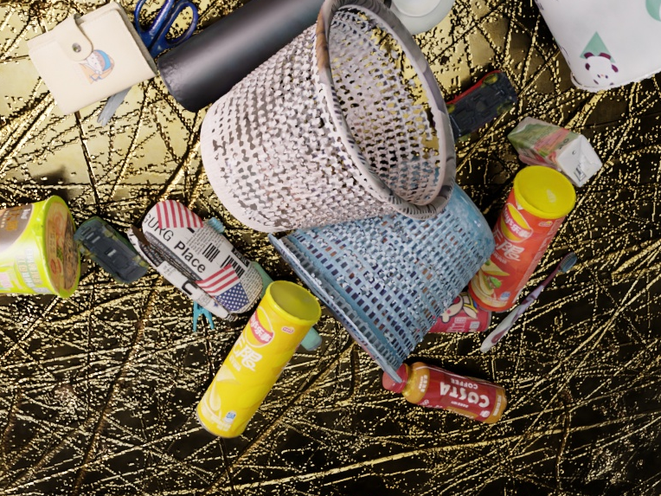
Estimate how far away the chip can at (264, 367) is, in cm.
98.2
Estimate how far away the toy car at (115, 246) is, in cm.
91.4
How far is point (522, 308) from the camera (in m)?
1.084
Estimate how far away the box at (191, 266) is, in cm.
92.3
